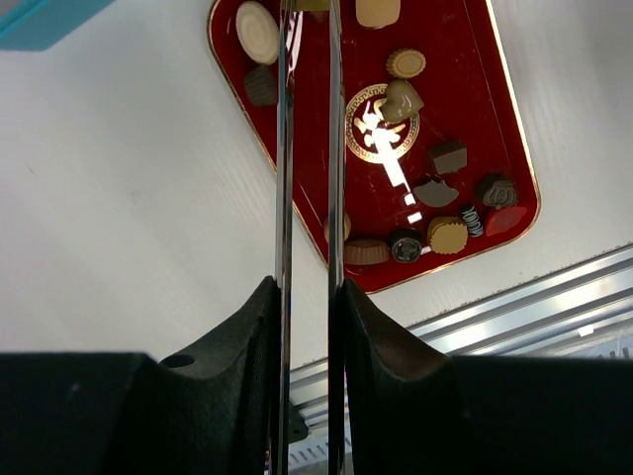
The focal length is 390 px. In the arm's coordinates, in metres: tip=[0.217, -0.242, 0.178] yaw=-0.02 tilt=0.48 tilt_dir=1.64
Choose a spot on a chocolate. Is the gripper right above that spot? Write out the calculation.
Chocolate: at (449, 158)
Spot straight below the gripper: (320, 181)
Gap right in the image: about 0.090 m
Gap up in the image: about 0.023 m
Image right, in the arm's axes = (cos(yaw), sin(yaw)) = (cos(-0.02), sin(-0.02)) = (1.000, -0.020)
Image up, in the arm's axes = (-sin(yaw), cos(yaw)) = (0.020, 1.000)
Move = gap right * image right + gap up * image up = 0.090 * (1.000, -0.020) + 0.023 * (0.020, 1.000) = (0.090, 0.021) m
New position = tip + move = (0.217, -0.242) + (0.090, 0.021) = (0.307, -0.221) m
Length of the move = sqrt(0.090^2 + 0.021^2) = 0.092 m
Lined up (within 0.02 m)? 0.092 >= 0.02, so no
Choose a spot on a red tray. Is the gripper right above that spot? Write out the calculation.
Red tray: at (465, 89)
Spot straight below the gripper: (320, 181)
Gap right in the image: about 0.100 m
Gap up in the image: about 0.068 m
Image right, in the arm's axes = (cos(yaw), sin(yaw)) = (cos(-0.02), sin(-0.02)) = (1.000, -0.020)
Image up, in the arm's axes = (-sin(yaw), cos(yaw)) = (0.020, 1.000)
Move = gap right * image right + gap up * image up = 0.100 * (1.000, -0.020) + 0.068 * (0.020, 1.000) = (0.101, 0.066) m
New position = tip + move = (0.217, -0.242) + (0.101, 0.066) = (0.318, -0.176) m
Length of the move = sqrt(0.101^2 + 0.066^2) = 0.121 m
Lined up (within 0.02 m)? 0.121 >= 0.02, so no
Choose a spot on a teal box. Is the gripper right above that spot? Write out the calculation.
Teal box: at (34, 25)
Spot straight below the gripper: (320, 181)
Gap right in the image: about -0.171 m
Gap up in the image: about 0.103 m
Image right, in the arm's axes = (cos(yaw), sin(yaw)) = (cos(-0.02), sin(-0.02)) = (1.000, -0.020)
Image up, in the arm's axes = (-sin(yaw), cos(yaw)) = (0.020, 1.000)
Move = gap right * image right + gap up * image up = -0.171 * (1.000, -0.020) + 0.103 * (0.020, 1.000) = (-0.169, 0.106) m
New position = tip + move = (0.217, -0.242) + (-0.169, 0.106) = (0.048, -0.136) m
Length of the move = sqrt((-0.169)^2 + 0.106^2) = 0.199 m
Lined up (within 0.02 m)? 0.199 >= 0.02, so no
